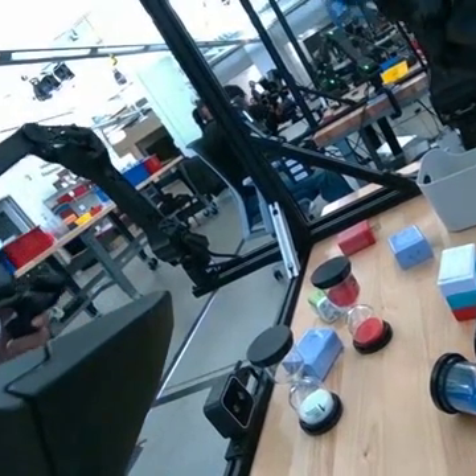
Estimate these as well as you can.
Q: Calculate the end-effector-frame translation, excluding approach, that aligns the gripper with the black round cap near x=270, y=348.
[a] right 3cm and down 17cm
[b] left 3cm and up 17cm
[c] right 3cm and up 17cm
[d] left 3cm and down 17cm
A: d
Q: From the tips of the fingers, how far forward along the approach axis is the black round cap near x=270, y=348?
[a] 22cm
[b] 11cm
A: a
